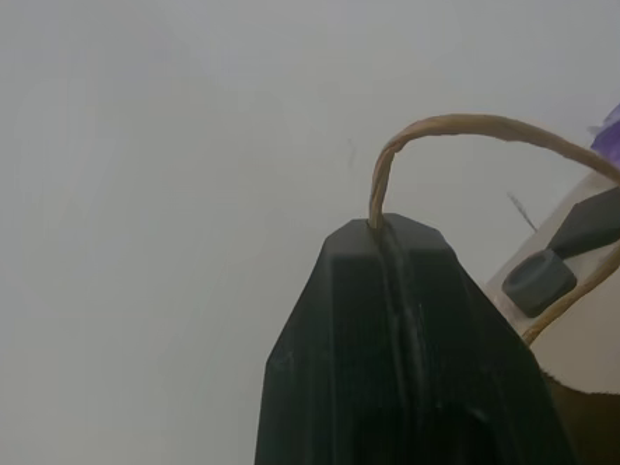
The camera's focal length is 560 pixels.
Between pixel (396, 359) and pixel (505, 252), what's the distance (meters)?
0.694 meters
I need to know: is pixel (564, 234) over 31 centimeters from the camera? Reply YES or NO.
YES
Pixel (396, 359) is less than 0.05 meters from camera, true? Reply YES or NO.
NO
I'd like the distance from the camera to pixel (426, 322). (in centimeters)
6.5 centimeters
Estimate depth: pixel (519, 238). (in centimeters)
71.9 centimeters
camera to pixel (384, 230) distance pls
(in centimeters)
8.3 centimeters
